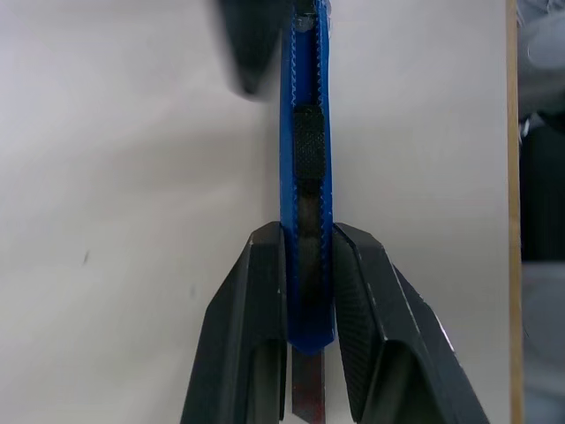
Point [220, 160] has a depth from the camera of 10.9 centimetres.
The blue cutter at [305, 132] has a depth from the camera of 9.7 centimetres.
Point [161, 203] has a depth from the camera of 10.6 centimetres.
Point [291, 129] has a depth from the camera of 9.8 centimetres.
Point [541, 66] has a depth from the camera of 30.4 centimetres.
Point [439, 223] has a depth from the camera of 10.1 centimetres.
